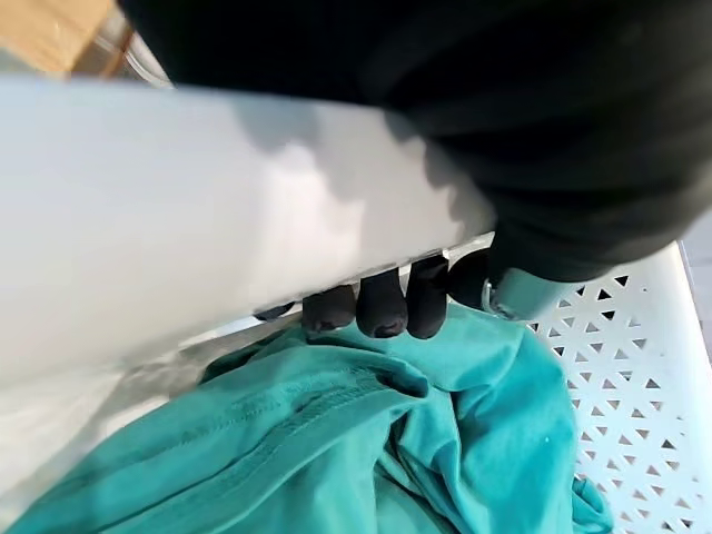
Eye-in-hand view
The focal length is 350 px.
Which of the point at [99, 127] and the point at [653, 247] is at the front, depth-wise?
The point at [99, 127].
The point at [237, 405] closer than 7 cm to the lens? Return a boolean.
False
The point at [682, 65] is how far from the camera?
4 cm.
